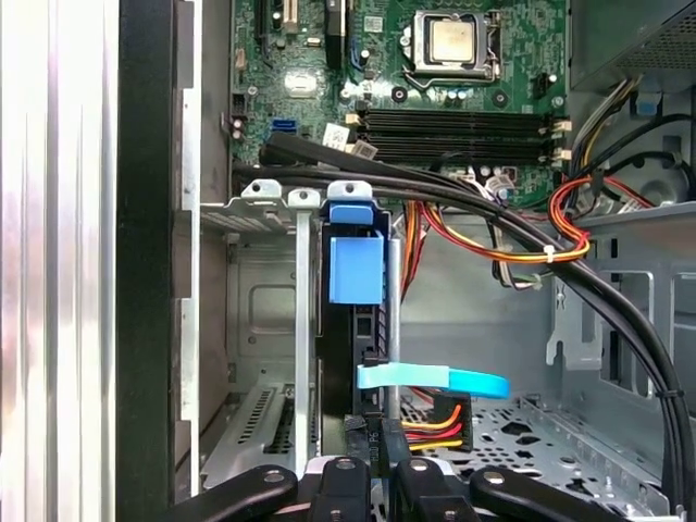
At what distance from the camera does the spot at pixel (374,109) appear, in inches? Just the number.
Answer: 11.9
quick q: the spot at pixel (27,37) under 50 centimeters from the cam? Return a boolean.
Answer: True
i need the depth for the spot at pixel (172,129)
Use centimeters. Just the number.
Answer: 14.9
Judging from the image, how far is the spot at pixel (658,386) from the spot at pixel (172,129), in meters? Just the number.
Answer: 0.238
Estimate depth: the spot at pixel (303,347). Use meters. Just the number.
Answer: 0.171
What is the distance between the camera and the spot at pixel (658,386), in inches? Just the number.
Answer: 7.9
